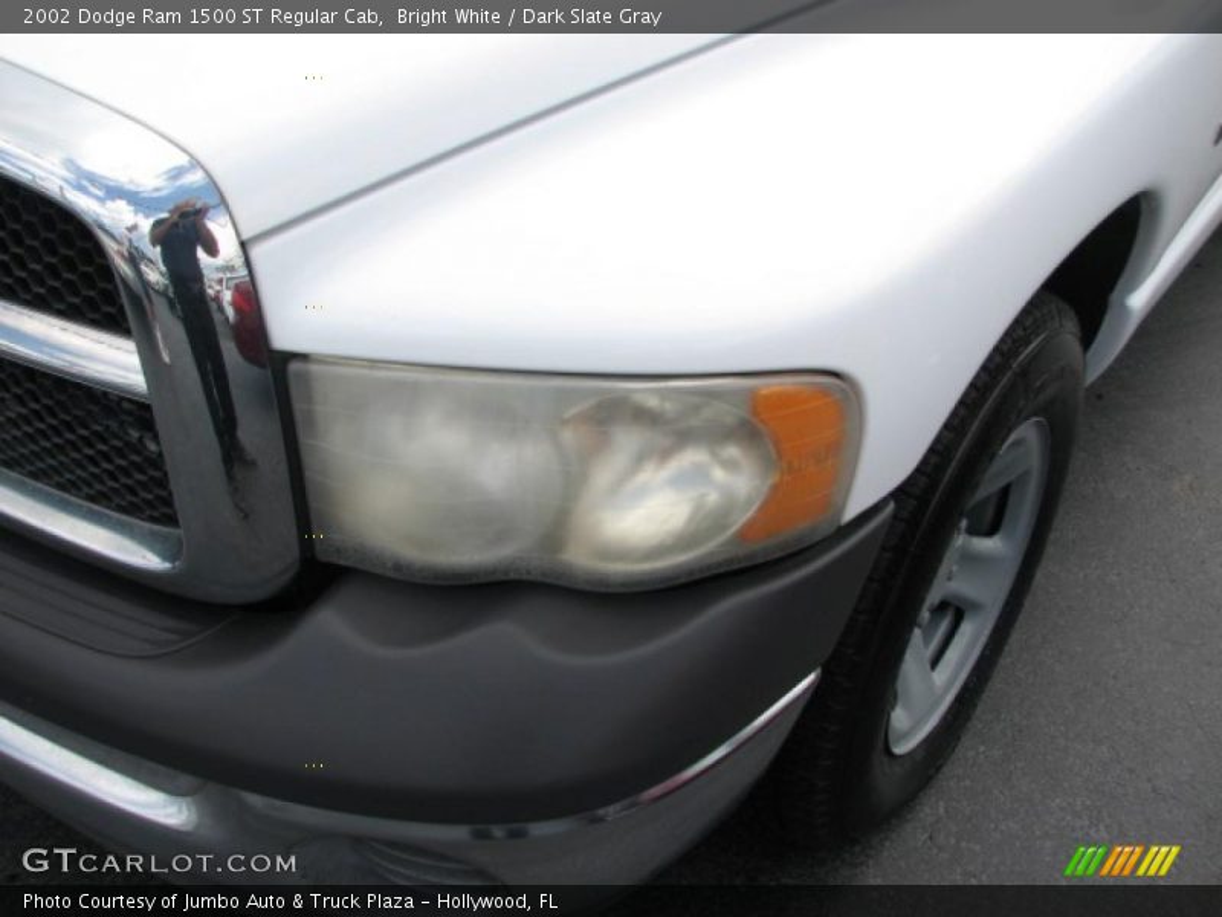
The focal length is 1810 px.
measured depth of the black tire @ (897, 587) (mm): 1886
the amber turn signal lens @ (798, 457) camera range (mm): 1676
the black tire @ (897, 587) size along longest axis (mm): 657
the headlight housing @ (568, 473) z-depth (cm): 166.6
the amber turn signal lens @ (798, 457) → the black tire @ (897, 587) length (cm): 27.9
